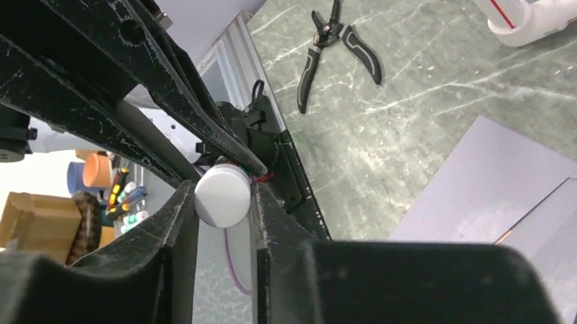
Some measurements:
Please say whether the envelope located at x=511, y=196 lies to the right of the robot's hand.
yes

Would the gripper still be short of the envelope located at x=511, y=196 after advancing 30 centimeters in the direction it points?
no

